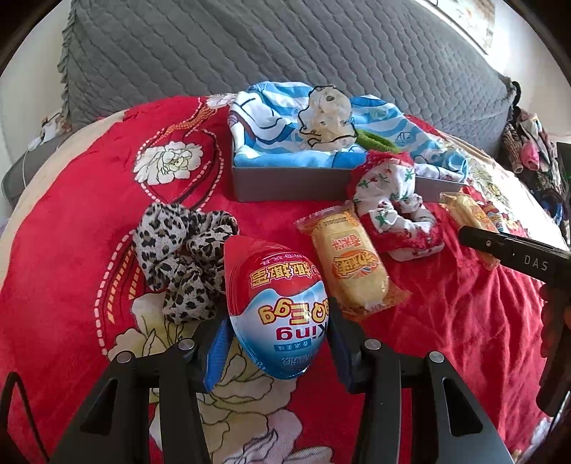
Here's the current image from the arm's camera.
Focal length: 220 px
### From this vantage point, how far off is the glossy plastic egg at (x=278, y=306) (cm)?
8.7 cm.

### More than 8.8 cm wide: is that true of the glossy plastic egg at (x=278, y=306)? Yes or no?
No.

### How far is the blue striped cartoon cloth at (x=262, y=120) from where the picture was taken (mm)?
260 mm.

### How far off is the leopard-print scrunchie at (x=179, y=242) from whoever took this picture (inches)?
5.2 in.

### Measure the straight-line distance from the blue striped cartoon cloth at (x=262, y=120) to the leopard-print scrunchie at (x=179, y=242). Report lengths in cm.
21.2 cm.

